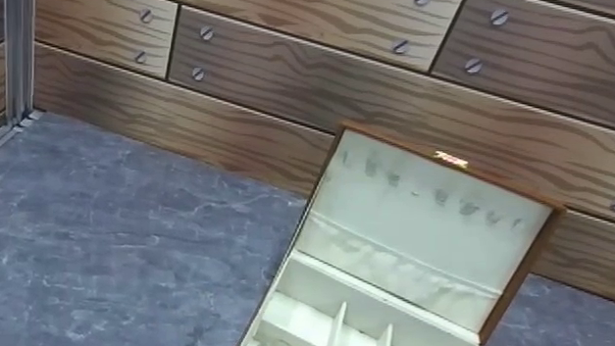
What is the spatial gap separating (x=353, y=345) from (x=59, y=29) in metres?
0.622

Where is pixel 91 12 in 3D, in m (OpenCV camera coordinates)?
(-0.321, -0.244, 0.755)

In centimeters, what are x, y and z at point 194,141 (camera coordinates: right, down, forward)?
(-18.2, -5.1, 84.5)

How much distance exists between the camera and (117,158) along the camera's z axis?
77.8 centimetres

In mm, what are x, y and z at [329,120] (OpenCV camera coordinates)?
(29, -77, 808)

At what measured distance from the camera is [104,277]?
0.594 meters

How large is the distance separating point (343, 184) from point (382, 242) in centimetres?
7.9

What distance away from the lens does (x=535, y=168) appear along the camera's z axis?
825 millimetres

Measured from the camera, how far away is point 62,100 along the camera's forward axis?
84.9 centimetres

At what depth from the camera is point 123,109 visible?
83.2 cm

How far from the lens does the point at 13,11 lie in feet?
2.420

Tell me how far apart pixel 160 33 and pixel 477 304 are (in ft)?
1.781

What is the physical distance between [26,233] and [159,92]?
0.312 meters

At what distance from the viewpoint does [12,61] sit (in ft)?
2.554

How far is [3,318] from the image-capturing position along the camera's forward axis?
0.507 meters

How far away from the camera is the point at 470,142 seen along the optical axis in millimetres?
809

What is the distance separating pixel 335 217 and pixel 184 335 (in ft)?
0.716
